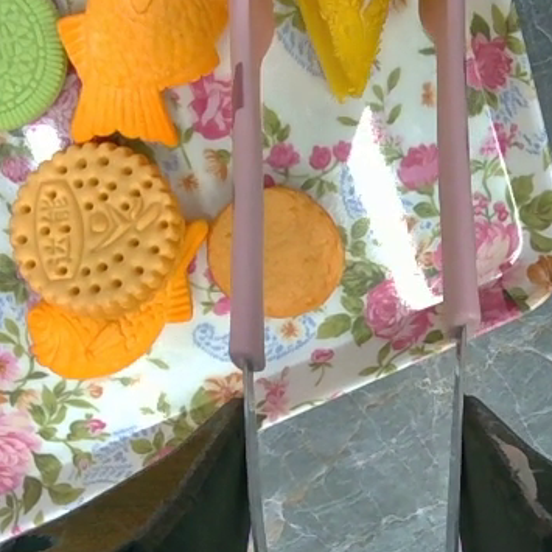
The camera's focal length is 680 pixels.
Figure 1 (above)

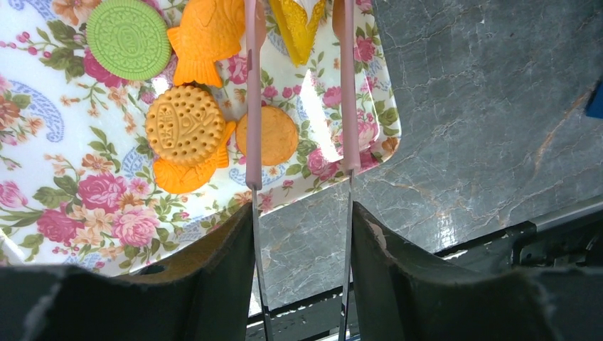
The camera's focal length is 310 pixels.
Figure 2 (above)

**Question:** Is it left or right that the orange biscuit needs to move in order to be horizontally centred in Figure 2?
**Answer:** right

